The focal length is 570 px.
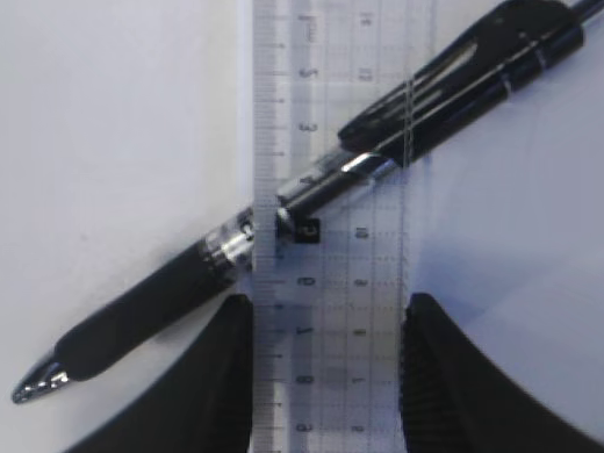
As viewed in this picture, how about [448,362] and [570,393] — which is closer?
[448,362]

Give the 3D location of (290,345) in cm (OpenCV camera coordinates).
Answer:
(-0.2, 2.3, 11.5)

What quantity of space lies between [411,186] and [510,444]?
0.205 ft

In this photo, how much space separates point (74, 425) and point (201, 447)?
3.13 inches

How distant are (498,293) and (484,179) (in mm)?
25

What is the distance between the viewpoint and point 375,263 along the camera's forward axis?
0.370 ft

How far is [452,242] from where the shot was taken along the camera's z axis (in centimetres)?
12.2

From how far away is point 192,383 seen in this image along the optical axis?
0.09 meters

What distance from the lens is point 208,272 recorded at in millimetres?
119

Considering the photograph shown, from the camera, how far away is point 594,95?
11.4 centimetres

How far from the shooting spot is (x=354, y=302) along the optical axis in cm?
11.3

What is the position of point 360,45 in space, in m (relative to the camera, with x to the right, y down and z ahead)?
(0.012, -0.036, 0.110)

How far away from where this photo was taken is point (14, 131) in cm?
12.6

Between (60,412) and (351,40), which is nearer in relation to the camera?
(351,40)

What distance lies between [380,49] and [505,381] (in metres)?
0.07

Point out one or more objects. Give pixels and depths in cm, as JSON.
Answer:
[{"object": "ruler", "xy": [329, 227], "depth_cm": 11.2}, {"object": "black pen", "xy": [307, 202], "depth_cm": 11.2}]

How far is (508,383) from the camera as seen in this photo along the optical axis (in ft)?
0.27
